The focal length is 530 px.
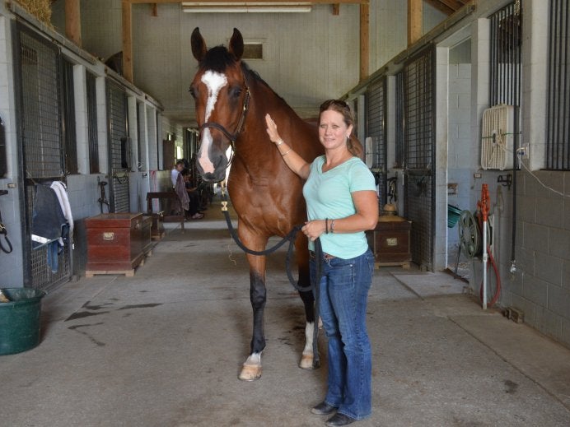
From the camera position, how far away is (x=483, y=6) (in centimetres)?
421

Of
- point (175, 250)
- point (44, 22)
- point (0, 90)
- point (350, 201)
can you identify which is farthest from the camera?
point (175, 250)

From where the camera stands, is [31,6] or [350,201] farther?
[31,6]

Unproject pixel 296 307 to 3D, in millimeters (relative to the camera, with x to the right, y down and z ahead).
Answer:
(89, 751, 4257)

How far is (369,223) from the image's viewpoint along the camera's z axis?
2.02 meters

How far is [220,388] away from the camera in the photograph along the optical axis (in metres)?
2.66

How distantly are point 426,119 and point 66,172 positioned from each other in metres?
3.78

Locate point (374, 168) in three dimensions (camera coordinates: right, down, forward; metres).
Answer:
(1.30, -0.66, 7.75)

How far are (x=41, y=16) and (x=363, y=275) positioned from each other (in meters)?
4.30

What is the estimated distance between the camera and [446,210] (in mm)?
5515

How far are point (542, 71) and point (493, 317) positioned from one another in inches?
69.0

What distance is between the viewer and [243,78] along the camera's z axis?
8.21 feet

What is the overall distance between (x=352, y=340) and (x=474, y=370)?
1070 mm

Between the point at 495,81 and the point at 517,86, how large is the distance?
350 millimetres

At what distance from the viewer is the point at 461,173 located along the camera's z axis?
662cm

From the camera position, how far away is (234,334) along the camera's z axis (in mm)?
3579

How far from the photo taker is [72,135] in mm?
5885

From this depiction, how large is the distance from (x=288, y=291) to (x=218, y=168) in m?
2.71

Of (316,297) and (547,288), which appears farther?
(547,288)

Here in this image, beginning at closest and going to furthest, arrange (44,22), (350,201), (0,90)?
1. (350,201)
2. (0,90)
3. (44,22)

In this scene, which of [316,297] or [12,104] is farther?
[12,104]

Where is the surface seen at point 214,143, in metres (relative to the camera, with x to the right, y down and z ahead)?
(-0.30, -0.30, 2.26)

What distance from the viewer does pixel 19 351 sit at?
10.6 ft
